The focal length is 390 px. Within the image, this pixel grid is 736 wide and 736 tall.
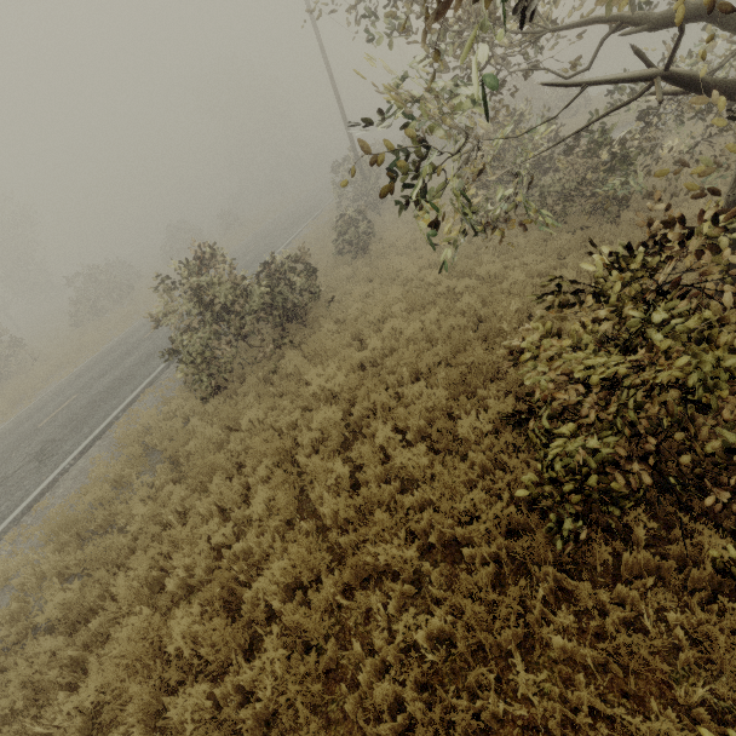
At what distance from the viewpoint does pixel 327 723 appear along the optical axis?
13.1 ft

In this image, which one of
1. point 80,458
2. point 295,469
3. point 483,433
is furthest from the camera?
point 80,458

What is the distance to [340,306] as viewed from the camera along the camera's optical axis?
12.5 m

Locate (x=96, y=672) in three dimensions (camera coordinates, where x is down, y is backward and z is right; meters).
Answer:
(3.97, -5.06, -3.54)

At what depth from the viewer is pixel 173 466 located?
8772 mm

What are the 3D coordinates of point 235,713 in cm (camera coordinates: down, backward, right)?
(362, -406, -139)

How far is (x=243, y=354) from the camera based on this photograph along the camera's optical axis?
1160 cm

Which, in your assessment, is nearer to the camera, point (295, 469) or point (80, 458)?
point (295, 469)

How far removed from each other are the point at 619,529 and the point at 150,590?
266 inches

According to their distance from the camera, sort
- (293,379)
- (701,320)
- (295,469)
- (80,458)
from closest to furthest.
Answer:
1. (701,320)
2. (295,469)
3. (293,379)
4. (80,458)

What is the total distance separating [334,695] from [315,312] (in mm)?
9533

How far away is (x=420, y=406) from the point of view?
271 inches

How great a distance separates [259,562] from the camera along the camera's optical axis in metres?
5.89

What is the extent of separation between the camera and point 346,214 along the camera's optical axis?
640 inches

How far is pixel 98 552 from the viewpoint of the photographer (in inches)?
262

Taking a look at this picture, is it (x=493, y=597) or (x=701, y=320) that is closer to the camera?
(x=701, y=320)

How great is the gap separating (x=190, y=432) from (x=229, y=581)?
468cm

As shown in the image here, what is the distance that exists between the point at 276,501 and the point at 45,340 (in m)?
29.8

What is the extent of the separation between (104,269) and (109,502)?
90.4 feet

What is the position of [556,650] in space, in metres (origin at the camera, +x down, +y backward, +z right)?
(2.68, -3.66, 1.79)

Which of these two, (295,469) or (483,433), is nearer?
(483,433)
